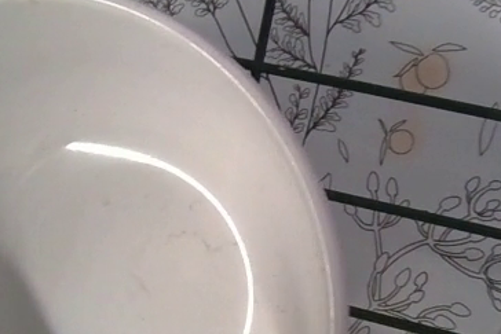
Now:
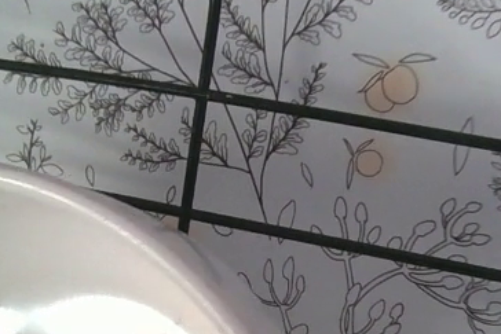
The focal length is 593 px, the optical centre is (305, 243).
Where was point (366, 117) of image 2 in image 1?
[403, 91]
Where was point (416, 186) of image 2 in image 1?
[443, 164]
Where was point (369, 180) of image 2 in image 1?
[400, 157]
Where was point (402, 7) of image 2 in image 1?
[437, 1]
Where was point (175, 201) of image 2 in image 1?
hidden
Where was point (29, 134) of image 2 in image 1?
hidden
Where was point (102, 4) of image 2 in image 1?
out of view
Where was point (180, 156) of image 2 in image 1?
hidden
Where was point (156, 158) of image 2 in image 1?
hidden
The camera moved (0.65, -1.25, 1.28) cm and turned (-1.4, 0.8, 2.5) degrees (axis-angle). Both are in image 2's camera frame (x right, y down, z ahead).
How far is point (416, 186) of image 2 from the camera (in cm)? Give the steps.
Match in image 1: (443, 164)
Lens distortion: small
With the camera's turn undone = (443, 164) rotated by (1.4, -0.8, -2.5) degrees = (431, 144)
Disparity in y = 144 - 186 = -42 px
Pixels from centre = 144 - 243 = -99 px
Depth = (focal length * move down - pixels from centre * move ahead) / disparity = (593 * (-1.25) - (-99) * 1.28) / (-42) = (-741.25 - (-126.72)) / (-42) = -614.53 / (-42) = 14.6 cm
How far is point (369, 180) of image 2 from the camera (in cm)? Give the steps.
Match in image 1: (400, 157)
Lens distortion: small
With the camera's turn undone = (400, 157) rotated by (1.4, -0.8, -2.5) degrees = (388, 138)
Disparity in y = 138 - 180 = -42 px
Pixels from centre = 138 - 243 = -105 px
Depth = (focal length * move down - pixels from centre * move ahead) / disparity = (593 * (-1.25) - (-105) * 1.28) / (-42) = (-741.25 - (-134.4)) / (-42) = -606.85 / (-42) = 14.4 cm
